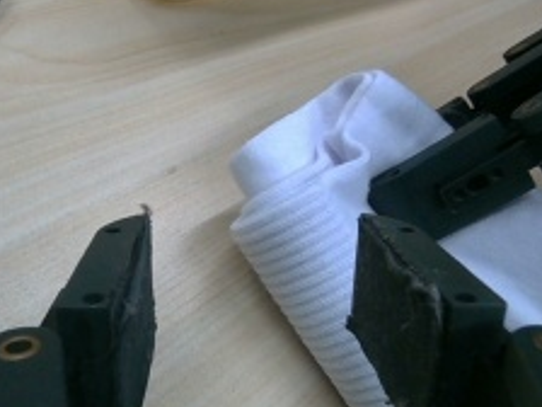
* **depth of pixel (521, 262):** 150 millimetres.
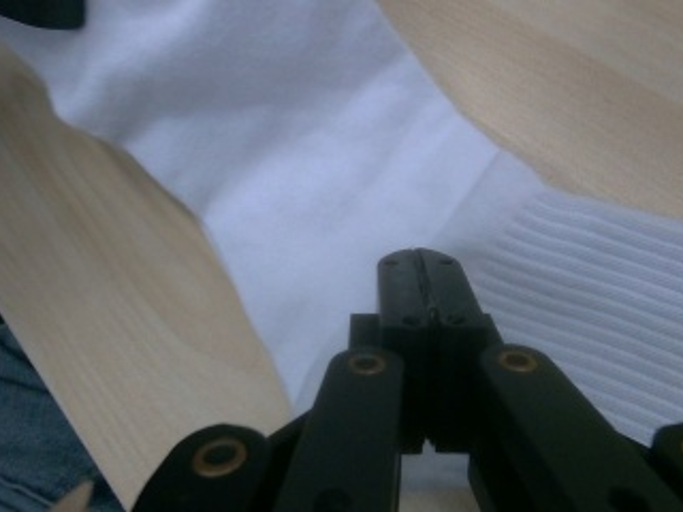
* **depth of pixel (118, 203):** 174 millimetres.
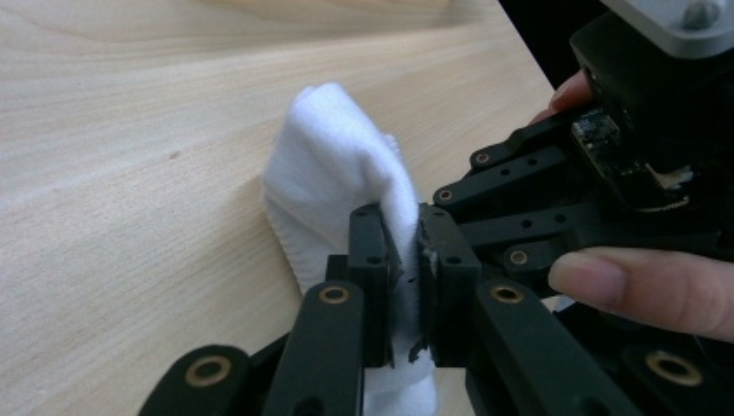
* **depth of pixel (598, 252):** 106 millimetres.
